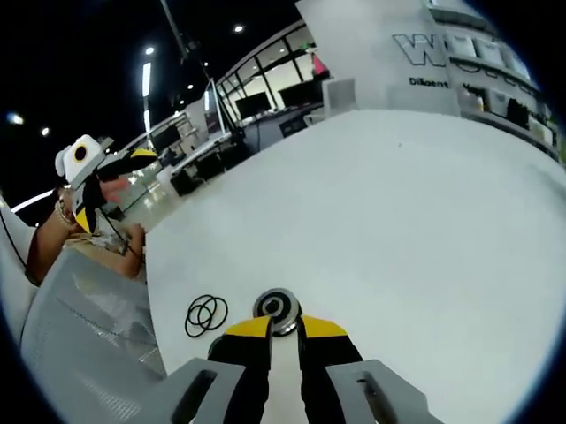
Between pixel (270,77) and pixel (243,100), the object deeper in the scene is pixel (270,77).
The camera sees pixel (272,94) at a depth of 3206 mm.
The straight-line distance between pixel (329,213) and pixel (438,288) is 170 mm.
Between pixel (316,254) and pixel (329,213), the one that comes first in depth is pixel (316,254).
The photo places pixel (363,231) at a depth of 205 mm.
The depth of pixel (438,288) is 118 mm.
